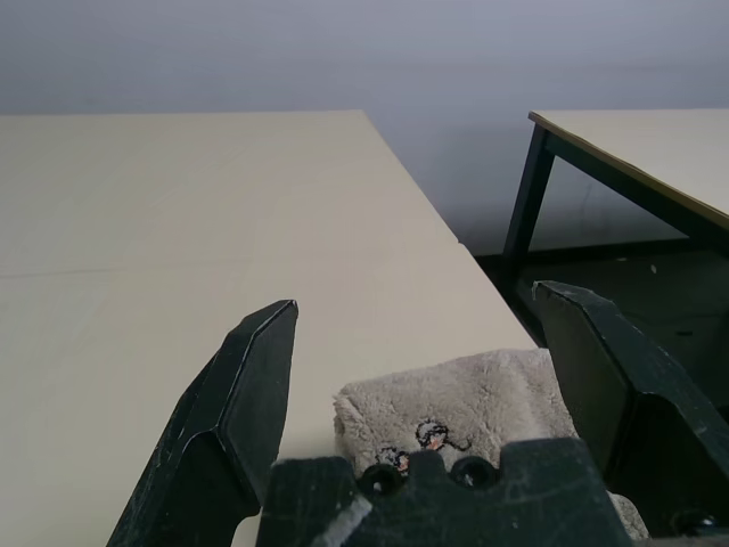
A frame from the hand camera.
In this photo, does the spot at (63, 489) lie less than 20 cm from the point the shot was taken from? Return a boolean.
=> False
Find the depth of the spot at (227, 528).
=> The z-distance from the camera to the spot at (227, 528) is 8.0 cm.
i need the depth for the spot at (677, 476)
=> Along the camera's viewing axis, the spot at (677, 476) is 7.1 cm out.
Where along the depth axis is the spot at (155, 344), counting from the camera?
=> The camera sees the spot at (155, 344) at a depth of 32.6 cm.
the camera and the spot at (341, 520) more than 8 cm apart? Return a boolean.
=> False
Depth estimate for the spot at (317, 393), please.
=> Relative to the camera, the spot at (317, 393) sits at a depth of 31.2 cm.
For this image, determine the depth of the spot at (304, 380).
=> In camera coordinates, the spot at (304, 380) has a depth of 32.1 cm.
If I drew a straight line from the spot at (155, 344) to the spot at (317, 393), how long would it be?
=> The spot at (317, 393) lies at a distance from the spot at (155, 344) of about 12.4 cm.
